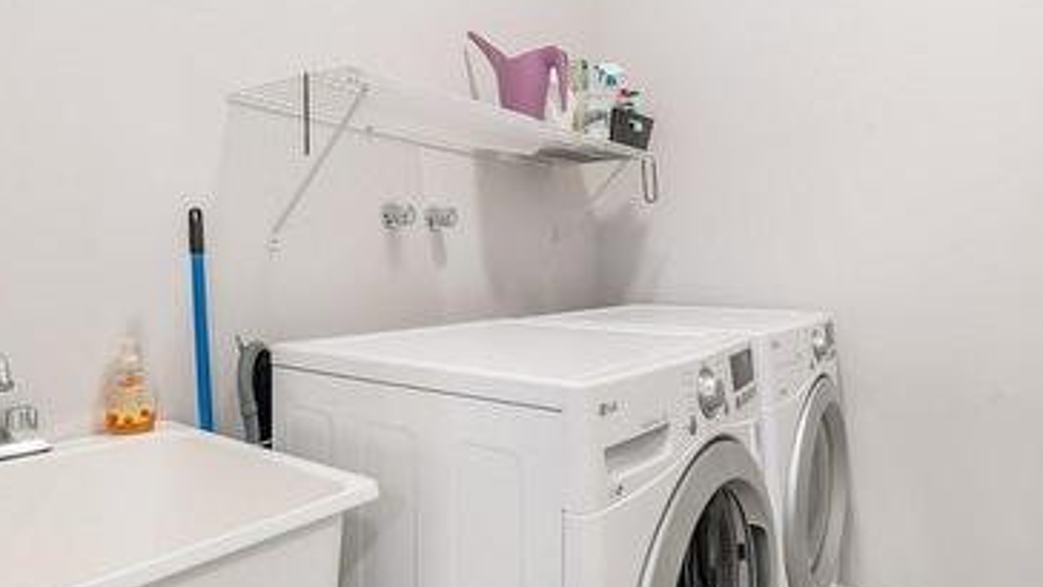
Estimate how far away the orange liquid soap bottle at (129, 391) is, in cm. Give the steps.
Edges: (130, 335), (129, 435)
Real span ≈ 17.8 cm
Span in pixels = √((130 - 129)² + (435 - 335)²) = 100 px
Focal length ≈ 640 px
Distance = focal length · real span / span in pixels = 640 · 17.8 / 100 = 113.9 cm
